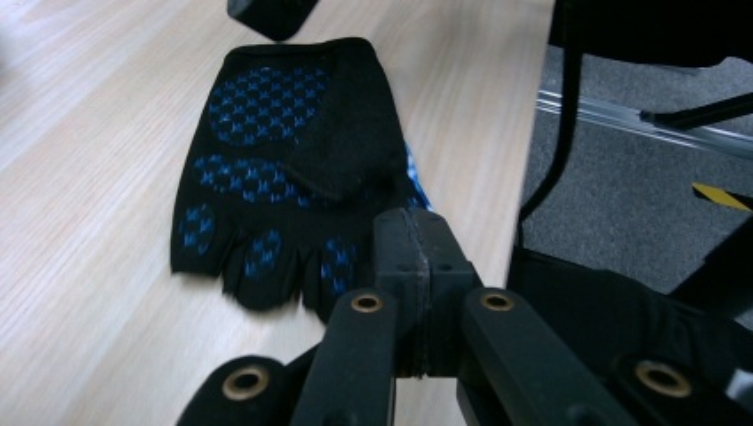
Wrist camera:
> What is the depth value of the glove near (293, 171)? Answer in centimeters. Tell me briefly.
The z-distance from the camera to the glove near (293, 171) is 13.8 centimeters.
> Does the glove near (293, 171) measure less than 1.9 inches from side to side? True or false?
false
